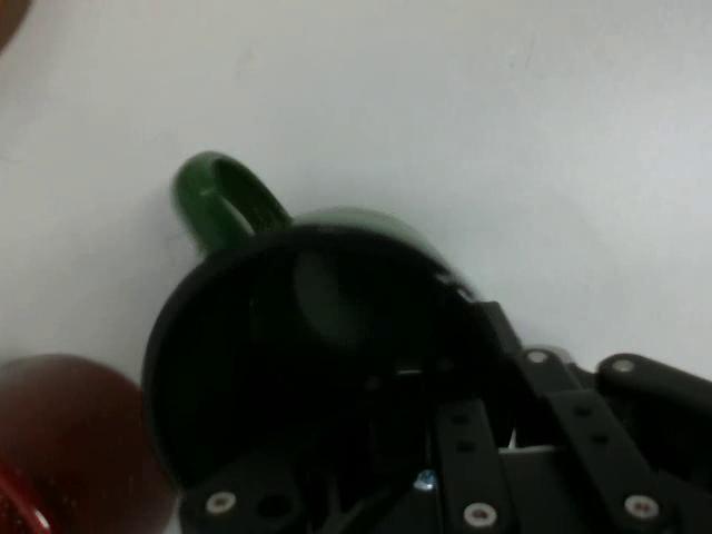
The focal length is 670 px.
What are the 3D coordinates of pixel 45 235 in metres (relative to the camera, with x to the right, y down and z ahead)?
(-0.109, -0.011, 0.237)

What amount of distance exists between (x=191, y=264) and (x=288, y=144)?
5.3cm

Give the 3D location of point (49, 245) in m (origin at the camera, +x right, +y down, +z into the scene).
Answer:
(-0.107, -0.007, 0.237)

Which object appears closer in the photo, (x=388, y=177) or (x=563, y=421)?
(x=563, y=421)

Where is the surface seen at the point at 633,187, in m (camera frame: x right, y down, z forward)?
(0.089, -0.025, 0.218)

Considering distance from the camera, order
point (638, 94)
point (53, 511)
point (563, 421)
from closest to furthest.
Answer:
point (563, 421)
point (53, 511)
point (638, 94)

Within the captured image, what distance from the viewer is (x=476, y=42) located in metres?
0.220

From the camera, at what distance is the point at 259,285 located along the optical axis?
224 mm

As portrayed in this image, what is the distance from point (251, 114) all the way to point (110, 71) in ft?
0.167

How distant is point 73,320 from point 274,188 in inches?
3.35

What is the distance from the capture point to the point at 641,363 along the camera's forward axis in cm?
14.8

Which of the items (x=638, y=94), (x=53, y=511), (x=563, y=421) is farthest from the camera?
(x=638, y=94)

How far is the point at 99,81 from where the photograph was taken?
0.233 m

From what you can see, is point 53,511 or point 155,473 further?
point 155,473

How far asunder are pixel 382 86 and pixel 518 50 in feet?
0.149

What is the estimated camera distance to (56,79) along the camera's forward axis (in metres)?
0.234

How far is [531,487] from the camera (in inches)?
4.21

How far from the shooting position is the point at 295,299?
232 millimetres

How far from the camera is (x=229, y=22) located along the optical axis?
228 mm

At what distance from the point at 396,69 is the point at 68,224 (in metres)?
0.125

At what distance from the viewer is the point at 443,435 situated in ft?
0.383

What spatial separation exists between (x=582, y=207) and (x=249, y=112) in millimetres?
115

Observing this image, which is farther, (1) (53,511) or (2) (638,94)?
(2) (638,94)
